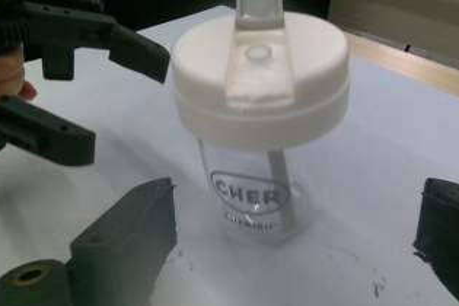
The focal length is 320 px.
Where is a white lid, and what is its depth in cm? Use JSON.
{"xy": [263, 77], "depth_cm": 11.8}
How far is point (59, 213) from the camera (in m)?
0.223
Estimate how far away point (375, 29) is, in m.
1.458
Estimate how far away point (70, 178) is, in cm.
24.8
